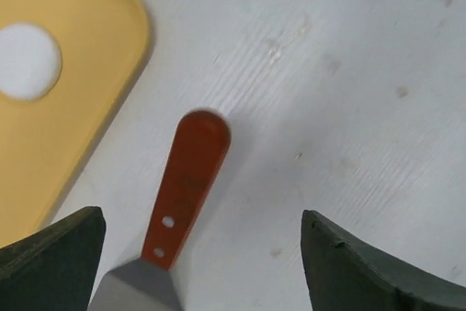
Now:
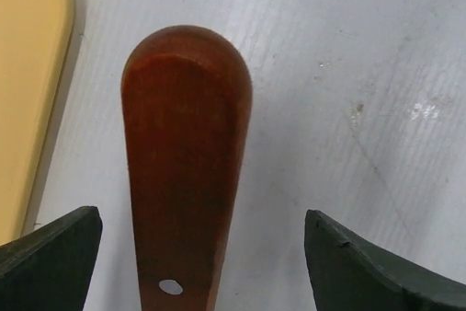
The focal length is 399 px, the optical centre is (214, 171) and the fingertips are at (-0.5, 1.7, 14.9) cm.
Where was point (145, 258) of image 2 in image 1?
[160, 203]
